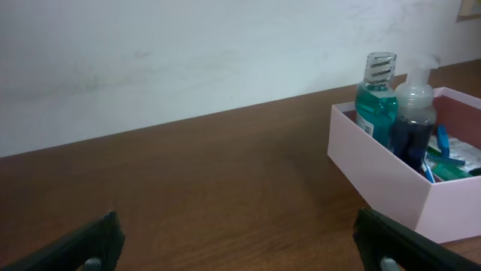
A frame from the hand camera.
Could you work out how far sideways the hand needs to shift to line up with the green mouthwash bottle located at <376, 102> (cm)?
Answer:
Right: 16.3 centimeters.
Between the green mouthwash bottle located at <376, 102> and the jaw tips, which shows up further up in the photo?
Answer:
The green mouthwash bottle located at <376, 102>.
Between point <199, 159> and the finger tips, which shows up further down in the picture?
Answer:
The finger tips.
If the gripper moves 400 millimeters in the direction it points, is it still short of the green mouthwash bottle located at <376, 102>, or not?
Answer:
No.
